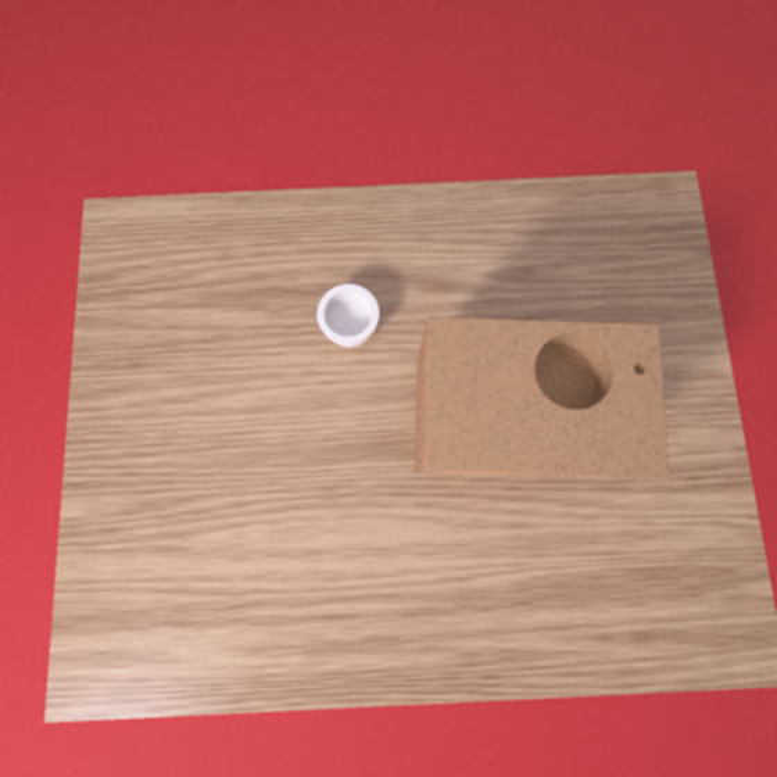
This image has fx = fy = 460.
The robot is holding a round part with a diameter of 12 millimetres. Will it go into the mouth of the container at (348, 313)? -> yep
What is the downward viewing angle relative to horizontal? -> 80°
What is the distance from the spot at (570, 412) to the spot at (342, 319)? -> 132 millimetres
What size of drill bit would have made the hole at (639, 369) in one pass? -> 4 millimetres
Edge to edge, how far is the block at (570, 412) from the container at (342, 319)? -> 27 millimetres
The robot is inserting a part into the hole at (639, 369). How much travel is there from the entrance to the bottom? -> 4 millimetres
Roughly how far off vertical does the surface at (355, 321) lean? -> 90°
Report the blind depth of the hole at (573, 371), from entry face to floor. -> 16 millimetres
